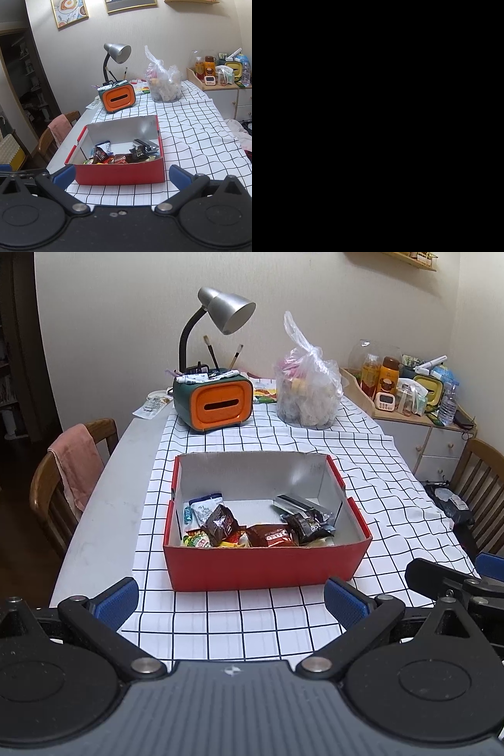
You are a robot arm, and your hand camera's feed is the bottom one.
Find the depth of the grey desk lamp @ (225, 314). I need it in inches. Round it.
28in
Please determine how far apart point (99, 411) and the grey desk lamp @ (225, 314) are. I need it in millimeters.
734mm
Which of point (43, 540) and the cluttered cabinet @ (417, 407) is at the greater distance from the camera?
point (43, 540)
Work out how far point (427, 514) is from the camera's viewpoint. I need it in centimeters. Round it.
56cm
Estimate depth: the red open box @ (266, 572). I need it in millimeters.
392mm
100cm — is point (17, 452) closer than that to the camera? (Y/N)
N
